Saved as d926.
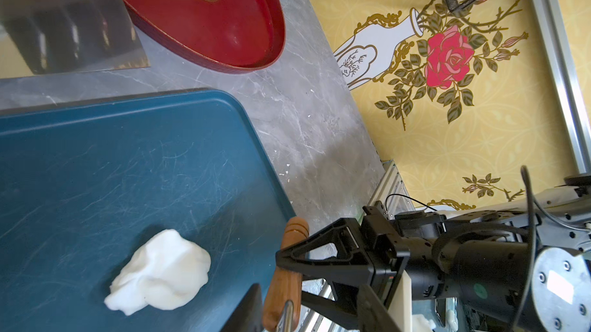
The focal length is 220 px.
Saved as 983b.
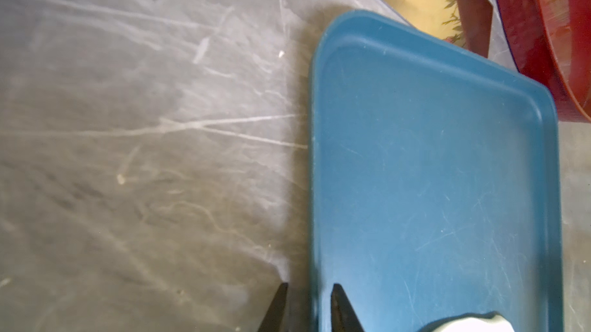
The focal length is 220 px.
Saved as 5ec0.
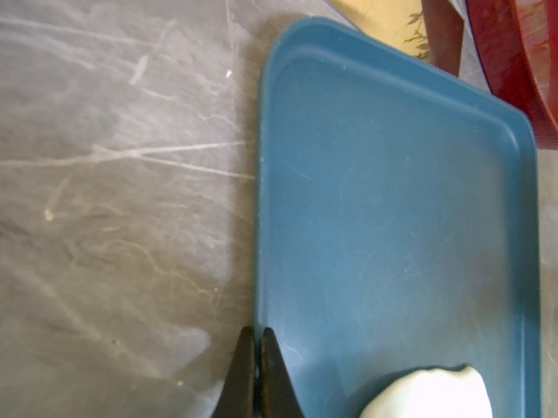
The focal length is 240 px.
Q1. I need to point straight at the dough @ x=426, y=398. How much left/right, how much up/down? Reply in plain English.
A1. Centering the claw on the dough @ x=426, y=398 means moving it 3.8in right and 2.5in down.

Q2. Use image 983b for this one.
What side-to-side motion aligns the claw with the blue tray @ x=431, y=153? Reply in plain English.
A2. For the fingers to line up with the blue tray @ x=431, y=153, the hand should shift 3.2in right.

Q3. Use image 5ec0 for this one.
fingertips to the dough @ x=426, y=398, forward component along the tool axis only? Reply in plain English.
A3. In the gripper's forward direction, the gap from the tips to the dough @ x=426, y=398 measures 0.4in.

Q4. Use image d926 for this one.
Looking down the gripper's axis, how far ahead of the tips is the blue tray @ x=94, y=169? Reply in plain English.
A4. The gripper's remaining advance to be level with the blue tray @ x=94, y=169 is 4.3in.

